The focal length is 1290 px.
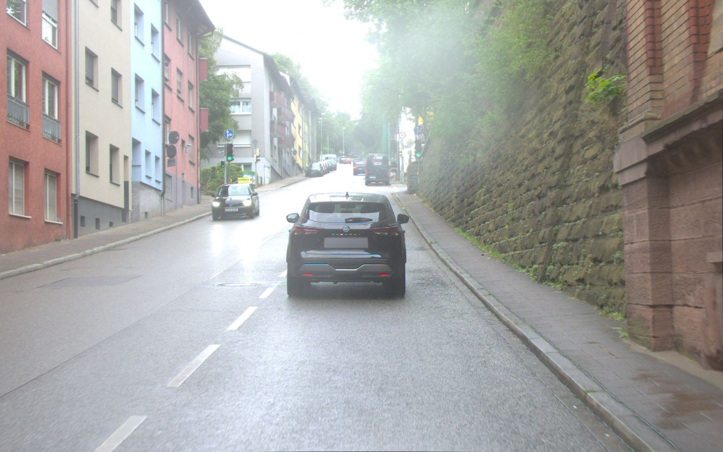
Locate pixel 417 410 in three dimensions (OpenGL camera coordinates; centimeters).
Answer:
(44, -142, -972)

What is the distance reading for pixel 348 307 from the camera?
18744mm

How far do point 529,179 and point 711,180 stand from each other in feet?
53.6

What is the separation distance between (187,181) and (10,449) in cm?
5275

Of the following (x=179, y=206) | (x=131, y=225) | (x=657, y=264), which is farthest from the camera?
(x=179, y=206)

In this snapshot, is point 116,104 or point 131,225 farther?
point 131,225

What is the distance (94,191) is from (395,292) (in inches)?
911

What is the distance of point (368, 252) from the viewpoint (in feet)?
61.6

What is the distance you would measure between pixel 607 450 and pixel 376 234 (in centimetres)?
1063

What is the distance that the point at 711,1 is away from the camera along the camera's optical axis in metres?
11.0

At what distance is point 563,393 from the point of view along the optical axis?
1064cm

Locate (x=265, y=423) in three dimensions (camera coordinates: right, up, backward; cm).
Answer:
(-66, -142, -914)

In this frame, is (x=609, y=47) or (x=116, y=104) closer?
(x=609, y=47)

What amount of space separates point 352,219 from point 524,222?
28.6 feet

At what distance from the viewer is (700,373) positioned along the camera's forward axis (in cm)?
1084

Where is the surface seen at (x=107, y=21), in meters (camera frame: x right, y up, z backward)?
(-8.32, 6.58, -42.71)

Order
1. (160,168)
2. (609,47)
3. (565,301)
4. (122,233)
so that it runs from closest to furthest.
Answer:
(565,301), (609,47), (122,233), (160,168)

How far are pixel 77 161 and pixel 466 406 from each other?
3062cm

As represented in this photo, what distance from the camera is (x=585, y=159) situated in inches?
802

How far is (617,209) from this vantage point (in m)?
16.8

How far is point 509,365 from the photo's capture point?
41.0ft

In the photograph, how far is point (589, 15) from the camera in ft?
75.1
